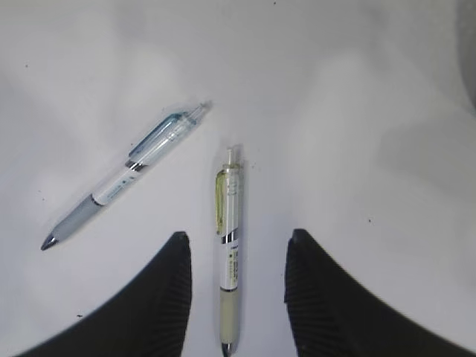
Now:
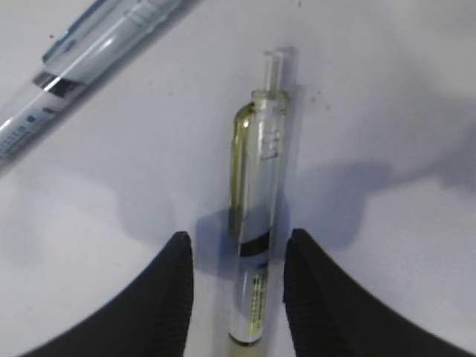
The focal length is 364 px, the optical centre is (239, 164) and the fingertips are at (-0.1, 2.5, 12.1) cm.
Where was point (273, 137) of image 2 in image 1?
[233, 185]
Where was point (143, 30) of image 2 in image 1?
[173, 141]
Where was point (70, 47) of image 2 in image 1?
[141, 150]
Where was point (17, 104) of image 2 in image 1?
[117, 175]
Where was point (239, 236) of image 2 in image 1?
[221, 233]
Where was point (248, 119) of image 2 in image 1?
[221, 177]
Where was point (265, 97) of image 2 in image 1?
[228, 167]
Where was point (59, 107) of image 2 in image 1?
[136, 176]
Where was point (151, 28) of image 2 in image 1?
[177, 140]
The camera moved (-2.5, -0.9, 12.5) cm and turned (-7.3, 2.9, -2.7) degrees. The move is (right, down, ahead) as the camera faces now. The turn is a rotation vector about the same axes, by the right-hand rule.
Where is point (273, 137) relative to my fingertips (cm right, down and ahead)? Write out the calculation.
Match in image 1: (233, 185)
Lens distortion: small
Corrected for the turn = (233, 185) rotated by (7.3, -2.9, 2.7) degrees = (215, 138)
Parallax in x = 215 - 273 = -58 px
Pixels from centre = 215 - 239 = -24 px
Depth = (focal length * move right - pixels from centre * move ahead) / parallax = (364 * (-2.5) - (-24) * 12.5) / (-58) = (-910 - (-300)) / (-58) = -610 / (-58) = 10.5 cm
Right of the camera = (x - centre x) * depth / focal length = (273 - 239) * 10.5 / 364 = 1.0 cm
Down from the camera = (y - centre y) * depth / focal length = (137 - 164) * 10.5 / 364 = -0.8 cm
Offset = (right, down, depth) - fingertips = (1.0, -0.8, 10.5) - (-0.1, 2.5, 12.1) = (1.1, -3.3, -1.6) cm
Would the fingertips close on that exact spot? no
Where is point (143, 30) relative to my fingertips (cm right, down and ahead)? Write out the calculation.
Match in image 1: (173, 141)
Lens distortion: small
Corrected for the turn = (173, 141) rotated by (7.3, -2.9, 2.7) degrees = (155, 90)
Parallax in y = 90 - 30 = 60 px
Pixels from centre = 90 - 164 = -74 px
Depth = (focal length * move down - pixels from centre * move ahead) / parallax = (364 * (-0.9) - (-74) * 12.5) / 60 = (-327.6 - (-925)) / 60 = 597.4 / 60 = 10.0 cm
Right of the camera = (x - centre x) * depth / focal length = (143 - 239) * 10.0 / 364 = -2.6 cm
Down from the camera = (y - centre y) * depth / focal length = (30 - 164) * 10.0 / 364 = -3.7 cm
Offset = (right, down, depth) - fingertips = (-2.6, -3.7, 10.0) - (-0.1, 2.5, 12.1) = (-2.5, -6.2, -2.1) cm
Would the fingertips close on that exact spot? no
